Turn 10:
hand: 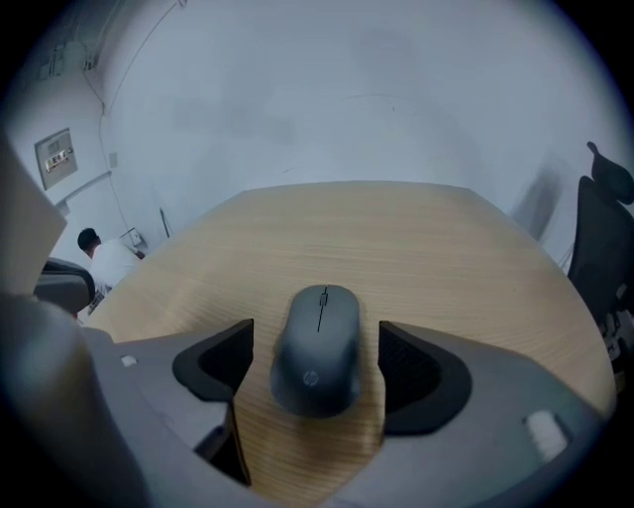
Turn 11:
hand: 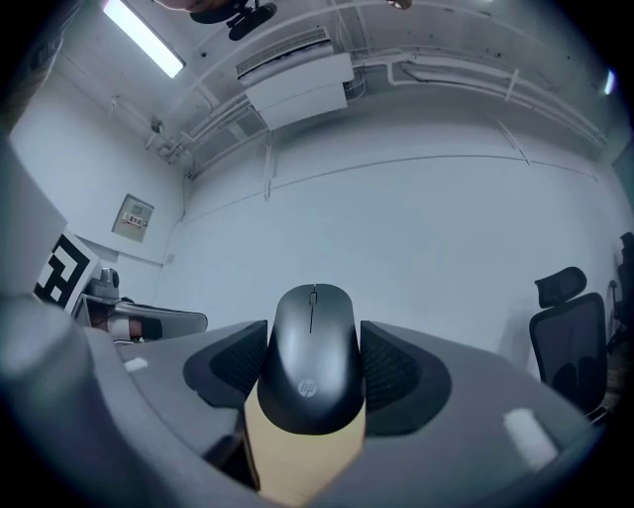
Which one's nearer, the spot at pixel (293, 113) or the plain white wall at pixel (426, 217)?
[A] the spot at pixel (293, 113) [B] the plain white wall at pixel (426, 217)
B

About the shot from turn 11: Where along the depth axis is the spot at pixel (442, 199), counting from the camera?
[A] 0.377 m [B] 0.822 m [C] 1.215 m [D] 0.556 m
B

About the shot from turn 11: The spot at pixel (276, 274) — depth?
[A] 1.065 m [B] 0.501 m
A

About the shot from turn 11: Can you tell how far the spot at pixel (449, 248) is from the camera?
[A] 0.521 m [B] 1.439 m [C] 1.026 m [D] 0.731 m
D

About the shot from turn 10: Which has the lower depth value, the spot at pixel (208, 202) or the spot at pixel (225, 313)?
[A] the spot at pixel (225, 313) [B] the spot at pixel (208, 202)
A

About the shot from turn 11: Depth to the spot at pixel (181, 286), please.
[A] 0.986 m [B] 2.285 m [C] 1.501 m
C

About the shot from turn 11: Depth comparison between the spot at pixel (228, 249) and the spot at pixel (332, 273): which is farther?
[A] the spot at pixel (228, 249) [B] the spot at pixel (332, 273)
A

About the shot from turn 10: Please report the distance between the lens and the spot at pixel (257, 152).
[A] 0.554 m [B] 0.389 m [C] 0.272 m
A

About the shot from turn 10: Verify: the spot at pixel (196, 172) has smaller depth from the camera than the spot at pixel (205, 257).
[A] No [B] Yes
A

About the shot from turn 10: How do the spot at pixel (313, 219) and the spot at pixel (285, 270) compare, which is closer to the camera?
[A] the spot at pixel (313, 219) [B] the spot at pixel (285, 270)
B

